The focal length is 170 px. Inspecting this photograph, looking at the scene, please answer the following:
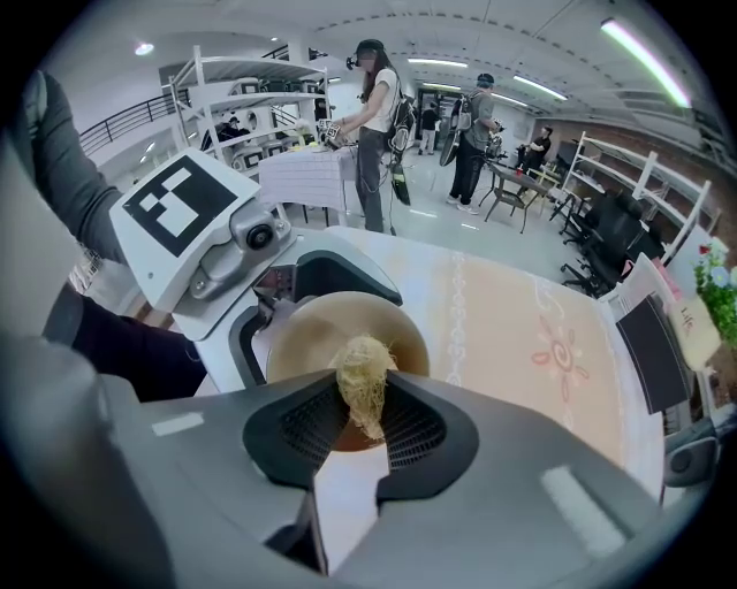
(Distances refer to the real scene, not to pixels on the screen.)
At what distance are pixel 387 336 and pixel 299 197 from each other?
1.532 meters

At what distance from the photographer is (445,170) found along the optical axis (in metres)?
3.155

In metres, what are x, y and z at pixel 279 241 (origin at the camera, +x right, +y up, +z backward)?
(-0.062, 0.032, -0.112)

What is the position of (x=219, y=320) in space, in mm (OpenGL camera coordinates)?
(-89, -20, -85)

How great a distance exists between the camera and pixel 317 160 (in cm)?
107.0

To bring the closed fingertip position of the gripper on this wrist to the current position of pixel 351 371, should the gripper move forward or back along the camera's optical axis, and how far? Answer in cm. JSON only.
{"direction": "back", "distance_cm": 2.7}

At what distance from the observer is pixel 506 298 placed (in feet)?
0.679

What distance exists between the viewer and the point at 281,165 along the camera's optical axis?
1.165 metres

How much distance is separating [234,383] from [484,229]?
2334 mm

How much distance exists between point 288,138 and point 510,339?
2.899 m

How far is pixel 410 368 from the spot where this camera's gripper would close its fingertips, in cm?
5.0

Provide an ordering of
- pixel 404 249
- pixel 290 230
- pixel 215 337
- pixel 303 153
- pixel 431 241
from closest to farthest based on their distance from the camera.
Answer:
pixel 215 337 → pixel 290 230 → pixel 404 249 → pixel 303 153 → pixel 431 241

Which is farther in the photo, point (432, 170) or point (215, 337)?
point (432, 170)

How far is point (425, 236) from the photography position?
1671 mm

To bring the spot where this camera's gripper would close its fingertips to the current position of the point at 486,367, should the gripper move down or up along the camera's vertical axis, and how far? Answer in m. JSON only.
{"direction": "down", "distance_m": 0.032}

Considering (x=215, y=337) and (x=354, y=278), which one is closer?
(x=215, y=337)

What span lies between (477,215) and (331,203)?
186.7cm

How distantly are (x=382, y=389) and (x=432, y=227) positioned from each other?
1970mm

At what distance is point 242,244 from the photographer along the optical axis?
88 mm

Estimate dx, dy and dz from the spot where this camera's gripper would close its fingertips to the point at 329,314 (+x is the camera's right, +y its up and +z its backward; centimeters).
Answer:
(-2.7, 2.8, -4.8)

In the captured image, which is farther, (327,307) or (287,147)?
(287,147)

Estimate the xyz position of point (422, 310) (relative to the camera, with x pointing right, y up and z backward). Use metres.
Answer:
(0.065, -0.028, -0.201)

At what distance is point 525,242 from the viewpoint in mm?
1626

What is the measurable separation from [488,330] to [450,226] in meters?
1.957

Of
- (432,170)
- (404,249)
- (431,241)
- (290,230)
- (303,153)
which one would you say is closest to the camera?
(290,230)

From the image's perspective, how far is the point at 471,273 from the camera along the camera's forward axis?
238 mm

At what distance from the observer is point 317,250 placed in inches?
5.34
